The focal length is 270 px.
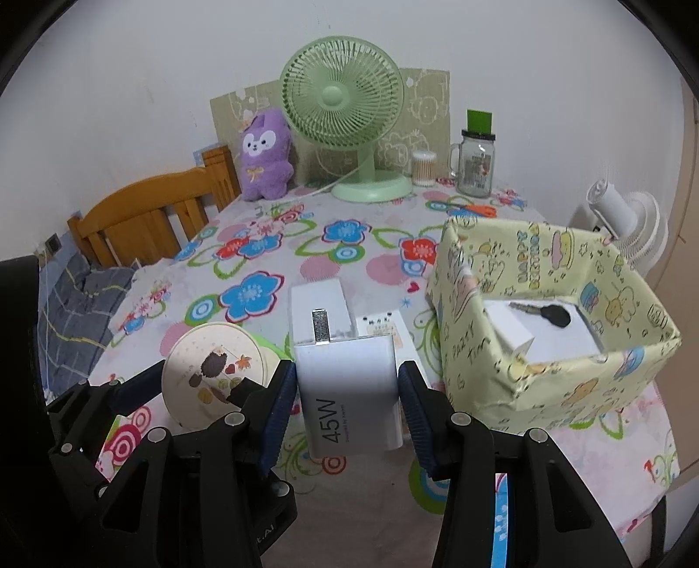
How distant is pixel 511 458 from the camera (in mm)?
60

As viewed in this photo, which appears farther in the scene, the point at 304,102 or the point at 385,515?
the point at 304,102

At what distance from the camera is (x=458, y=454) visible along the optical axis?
65 millimetres

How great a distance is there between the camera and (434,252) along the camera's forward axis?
13.64 inches

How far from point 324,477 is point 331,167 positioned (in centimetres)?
65.1

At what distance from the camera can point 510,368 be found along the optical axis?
9.9cm

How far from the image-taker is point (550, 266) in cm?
21.3

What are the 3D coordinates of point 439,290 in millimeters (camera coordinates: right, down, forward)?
(81, -8, 229)

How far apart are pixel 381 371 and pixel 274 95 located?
2.215 ft

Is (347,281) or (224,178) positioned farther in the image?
(224,178)

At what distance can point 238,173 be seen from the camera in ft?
2.084

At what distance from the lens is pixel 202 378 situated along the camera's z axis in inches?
5.49

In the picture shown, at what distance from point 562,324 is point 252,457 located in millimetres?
292

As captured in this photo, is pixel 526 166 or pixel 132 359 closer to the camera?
pixel 132 359

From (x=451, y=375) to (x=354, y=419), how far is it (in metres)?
0.085

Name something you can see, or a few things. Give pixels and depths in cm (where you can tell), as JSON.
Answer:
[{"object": "small printed card", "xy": [379, 325], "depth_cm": 23.4}, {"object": "white flat box", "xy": [321, 306]}, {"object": "green fan", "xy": [344, 126], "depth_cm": 37.3}, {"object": "table", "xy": [349, 498], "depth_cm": 14.5}, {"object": "black key", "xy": [550, 315], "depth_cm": 22.3}, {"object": "yellow patterned box", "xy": [568, 362], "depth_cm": 9.3}]

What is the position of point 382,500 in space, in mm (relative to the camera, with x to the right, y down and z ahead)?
(23, 134, 142)

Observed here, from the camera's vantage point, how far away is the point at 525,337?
6.84 inches
